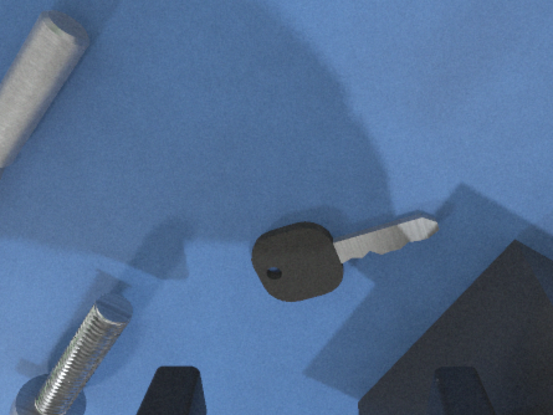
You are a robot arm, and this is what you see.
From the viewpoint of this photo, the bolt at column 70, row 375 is 5.3 inches away.
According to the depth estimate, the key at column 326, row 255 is 4.8 inches from the camera.
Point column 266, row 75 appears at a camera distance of 4.1 inches.
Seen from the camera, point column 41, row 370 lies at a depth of 6.2 inches.
